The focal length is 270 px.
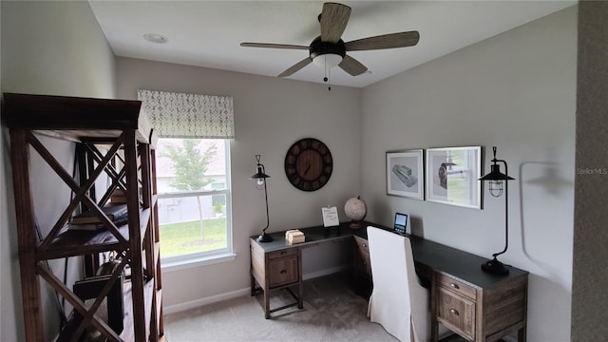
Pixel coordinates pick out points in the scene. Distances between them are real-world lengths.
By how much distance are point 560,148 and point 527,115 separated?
1.12 ft

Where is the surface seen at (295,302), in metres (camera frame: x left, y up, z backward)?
(0.09, -1.49, -3.01)

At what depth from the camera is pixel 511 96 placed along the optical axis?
2193 mm

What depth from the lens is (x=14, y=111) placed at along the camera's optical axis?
0.78 metres

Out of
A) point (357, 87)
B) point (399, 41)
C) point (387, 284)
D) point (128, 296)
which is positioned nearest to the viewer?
point (128, 296)

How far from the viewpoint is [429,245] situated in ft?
9.02

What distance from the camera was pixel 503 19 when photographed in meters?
2.00

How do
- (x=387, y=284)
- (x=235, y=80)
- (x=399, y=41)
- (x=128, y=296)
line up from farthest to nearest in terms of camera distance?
(x=235, y=80)
(x=387, y=284)
(x=399, y=41)
(x=128, y=296)

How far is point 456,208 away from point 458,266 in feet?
2.09

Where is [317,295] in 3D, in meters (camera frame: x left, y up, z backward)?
(-0.16, -1.49, -3.17)

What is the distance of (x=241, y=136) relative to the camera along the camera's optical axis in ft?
10.2

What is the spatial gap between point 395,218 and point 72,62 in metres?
3.18

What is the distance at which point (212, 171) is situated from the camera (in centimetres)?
309

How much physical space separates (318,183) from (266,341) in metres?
1.92

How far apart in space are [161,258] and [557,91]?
3815mm

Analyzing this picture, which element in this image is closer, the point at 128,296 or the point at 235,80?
the point at 128,296

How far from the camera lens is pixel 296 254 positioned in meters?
2.89

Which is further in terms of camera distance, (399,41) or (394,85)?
(394,85)

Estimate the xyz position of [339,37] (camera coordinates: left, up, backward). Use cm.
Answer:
(-23, 86, -171)

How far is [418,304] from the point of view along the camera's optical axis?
7.29 feet

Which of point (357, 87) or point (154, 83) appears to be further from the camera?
point (357, 87)

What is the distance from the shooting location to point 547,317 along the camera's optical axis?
2.02m

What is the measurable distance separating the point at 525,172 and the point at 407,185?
1.21 meters
